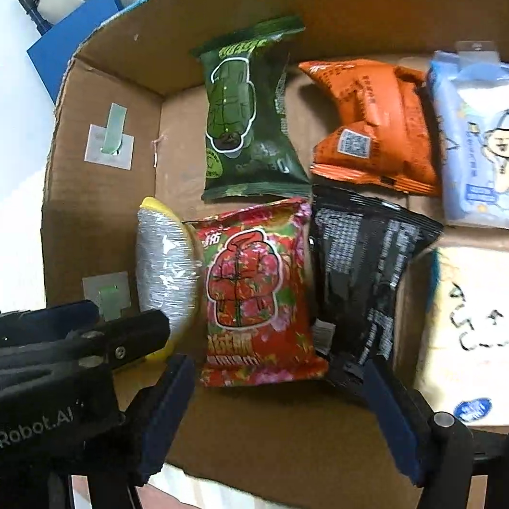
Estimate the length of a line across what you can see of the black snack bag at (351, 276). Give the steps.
Physical span ~ 9.3 cm
Opposite edges: (322, 355), (381, 199)
Apparent span = sqrt((381 - 322)**2 + (355 - 199)**2) = 167 px
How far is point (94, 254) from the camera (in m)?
0.18
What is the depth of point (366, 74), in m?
0.12
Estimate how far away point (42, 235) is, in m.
0.14
